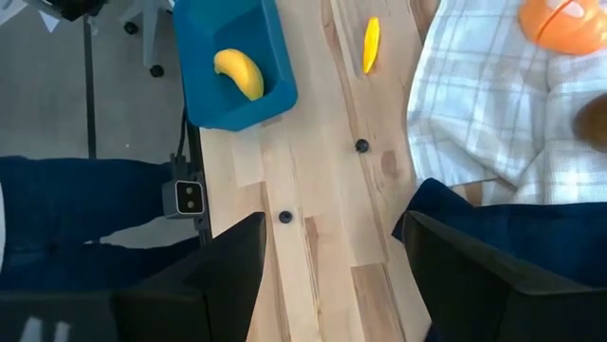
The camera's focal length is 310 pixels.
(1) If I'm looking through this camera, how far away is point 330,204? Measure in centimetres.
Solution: 35.5 cm
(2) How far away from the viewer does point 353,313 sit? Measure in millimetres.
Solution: 330 mm
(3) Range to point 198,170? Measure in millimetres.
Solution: 433 mm
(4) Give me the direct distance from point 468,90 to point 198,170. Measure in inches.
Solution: 13.8 in
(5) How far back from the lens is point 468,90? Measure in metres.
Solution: 0.311 m
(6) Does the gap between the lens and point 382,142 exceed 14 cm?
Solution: yes
